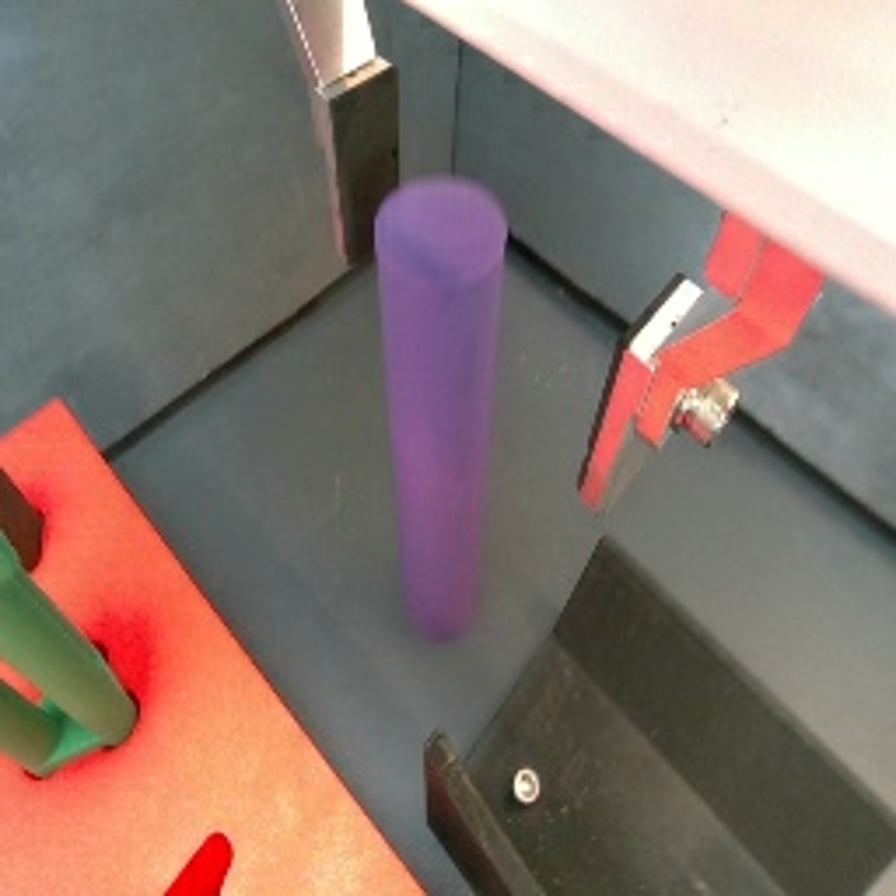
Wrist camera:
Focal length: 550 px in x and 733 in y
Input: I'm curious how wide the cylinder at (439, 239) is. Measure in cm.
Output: 2.9 cm
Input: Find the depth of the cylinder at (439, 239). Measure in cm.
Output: 13.1 cm
